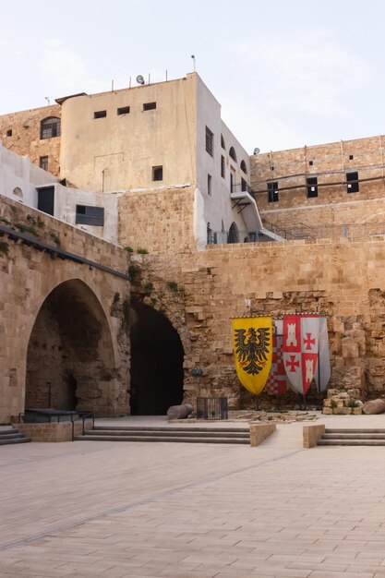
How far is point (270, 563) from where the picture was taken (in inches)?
148

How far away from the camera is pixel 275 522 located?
16.4ft

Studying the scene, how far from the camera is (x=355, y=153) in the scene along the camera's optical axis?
29.6 m

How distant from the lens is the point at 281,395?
65.8ft

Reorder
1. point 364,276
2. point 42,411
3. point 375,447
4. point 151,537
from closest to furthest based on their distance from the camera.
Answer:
point 151,537, point 375,447, point 42,411, point 364,276

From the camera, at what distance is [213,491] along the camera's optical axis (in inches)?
258

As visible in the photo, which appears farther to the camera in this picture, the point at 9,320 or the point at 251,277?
the point at 251,277

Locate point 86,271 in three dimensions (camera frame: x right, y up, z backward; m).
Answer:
(-3.04, 0.49, -18.22)

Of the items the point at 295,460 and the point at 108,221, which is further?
the point at 108,221

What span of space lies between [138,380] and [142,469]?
17059 mm

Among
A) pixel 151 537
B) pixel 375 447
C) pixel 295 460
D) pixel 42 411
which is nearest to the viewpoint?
pixel 151 537

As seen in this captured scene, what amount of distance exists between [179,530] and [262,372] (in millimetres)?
14371

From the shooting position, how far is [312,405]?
19.7 meters

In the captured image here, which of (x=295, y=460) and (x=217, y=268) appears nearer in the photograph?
(x=295, y=460)

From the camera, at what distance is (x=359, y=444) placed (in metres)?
11.4

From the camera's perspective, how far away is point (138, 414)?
25312 mm

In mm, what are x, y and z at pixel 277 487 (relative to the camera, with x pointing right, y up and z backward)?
(898, -2104, -6734)

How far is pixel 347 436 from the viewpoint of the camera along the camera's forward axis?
461 inches

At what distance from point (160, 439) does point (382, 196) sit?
19464 millimetres

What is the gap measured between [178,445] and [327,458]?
356 cm

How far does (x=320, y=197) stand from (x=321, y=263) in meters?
10.3

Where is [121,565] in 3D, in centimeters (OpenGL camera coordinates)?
(-42, -164, -377)

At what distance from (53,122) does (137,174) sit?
6128 millimetres
